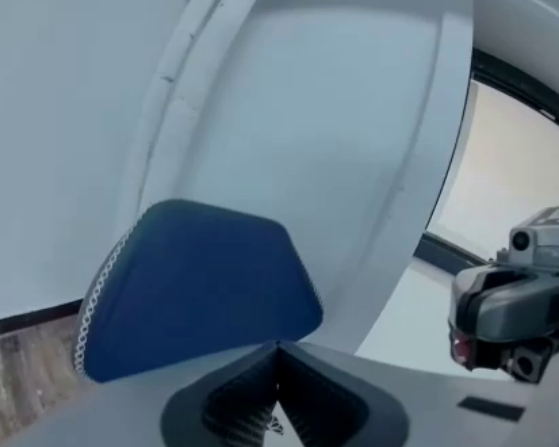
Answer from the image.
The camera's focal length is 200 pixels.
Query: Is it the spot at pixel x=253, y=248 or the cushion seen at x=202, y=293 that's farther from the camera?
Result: The spot at pixel x=253, y=248
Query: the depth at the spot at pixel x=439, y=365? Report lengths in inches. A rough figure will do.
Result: 26 in
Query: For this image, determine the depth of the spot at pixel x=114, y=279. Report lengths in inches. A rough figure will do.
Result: 8 in
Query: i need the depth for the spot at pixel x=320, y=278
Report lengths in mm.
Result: 548 mm
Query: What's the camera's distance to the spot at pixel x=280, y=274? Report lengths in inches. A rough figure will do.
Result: 16 in
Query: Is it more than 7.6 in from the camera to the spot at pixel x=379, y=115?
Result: Yes
